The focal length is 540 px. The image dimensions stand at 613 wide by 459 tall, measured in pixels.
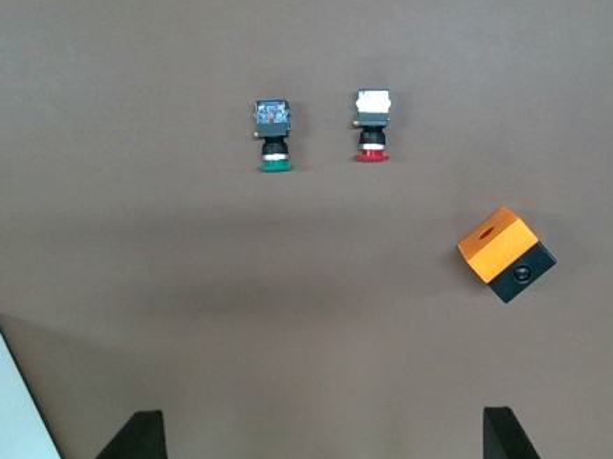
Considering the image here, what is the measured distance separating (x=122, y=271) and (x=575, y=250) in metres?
0.552

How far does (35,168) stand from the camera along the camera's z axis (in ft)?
2.220

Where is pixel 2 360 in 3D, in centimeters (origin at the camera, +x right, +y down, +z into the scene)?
(-37.7, 16.3, 71.1)

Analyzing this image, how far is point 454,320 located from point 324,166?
24.6 cm

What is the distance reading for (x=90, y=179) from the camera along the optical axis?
67.1 cm

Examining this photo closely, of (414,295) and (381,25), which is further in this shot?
(414,295)

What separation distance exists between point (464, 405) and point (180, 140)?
479 millimetres

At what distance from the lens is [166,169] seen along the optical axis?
657 mm

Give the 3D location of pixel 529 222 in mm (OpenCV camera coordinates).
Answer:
(263, -8, 614)

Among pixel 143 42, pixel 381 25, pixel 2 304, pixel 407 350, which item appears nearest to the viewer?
pixel 381 25

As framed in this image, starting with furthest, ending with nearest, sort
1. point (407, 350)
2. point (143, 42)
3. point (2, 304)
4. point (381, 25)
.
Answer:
1. point (2, 304)
2. point (407, 350)
3. point (143, 42)
4. point (381, 25)

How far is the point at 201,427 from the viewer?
72.7 centimetres

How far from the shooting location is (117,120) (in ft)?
2.138

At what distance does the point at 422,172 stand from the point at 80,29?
0.422 m

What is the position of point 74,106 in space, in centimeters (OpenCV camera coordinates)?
(-26.9, -14.4, 65.4)

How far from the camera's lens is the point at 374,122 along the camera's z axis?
23.06 inches

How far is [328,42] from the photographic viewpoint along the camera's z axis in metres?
0.601

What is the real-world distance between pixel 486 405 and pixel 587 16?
47.9 cm

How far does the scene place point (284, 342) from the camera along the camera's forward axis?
2.252ft

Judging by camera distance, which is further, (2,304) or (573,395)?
(2,304)

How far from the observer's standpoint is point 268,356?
0.693 meters

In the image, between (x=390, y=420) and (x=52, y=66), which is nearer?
(x=52, y=66)

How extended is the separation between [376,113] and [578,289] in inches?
12.77
